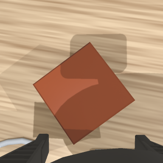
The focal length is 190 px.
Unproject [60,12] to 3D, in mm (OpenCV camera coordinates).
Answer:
(-23, -76, 211)

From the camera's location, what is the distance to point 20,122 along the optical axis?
20.1 centimetres

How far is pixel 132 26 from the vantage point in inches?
7.89

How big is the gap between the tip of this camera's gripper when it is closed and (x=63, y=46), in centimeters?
10.7

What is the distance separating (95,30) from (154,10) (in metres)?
0.063

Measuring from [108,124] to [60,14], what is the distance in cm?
12.8

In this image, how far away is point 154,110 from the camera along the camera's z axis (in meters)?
0.189

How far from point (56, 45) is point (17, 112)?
0.271 ft

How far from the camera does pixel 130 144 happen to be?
0.187 metres

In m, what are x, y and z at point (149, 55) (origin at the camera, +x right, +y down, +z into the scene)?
(0.069, -0.026, 0.195)

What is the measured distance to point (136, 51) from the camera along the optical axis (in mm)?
197

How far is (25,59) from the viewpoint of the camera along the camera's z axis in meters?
0.209

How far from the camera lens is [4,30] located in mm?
216

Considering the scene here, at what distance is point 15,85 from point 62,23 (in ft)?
0.277

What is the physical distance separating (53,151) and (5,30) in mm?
142

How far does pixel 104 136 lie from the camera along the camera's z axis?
0.191m

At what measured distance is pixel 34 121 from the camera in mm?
200

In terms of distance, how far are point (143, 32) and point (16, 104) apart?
0.503 ft

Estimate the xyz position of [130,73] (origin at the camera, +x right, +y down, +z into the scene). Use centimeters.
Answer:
(5.0, -0.8, 19.5)

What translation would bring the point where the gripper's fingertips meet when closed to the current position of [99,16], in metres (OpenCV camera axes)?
(0.011, -0.118, 0.054)
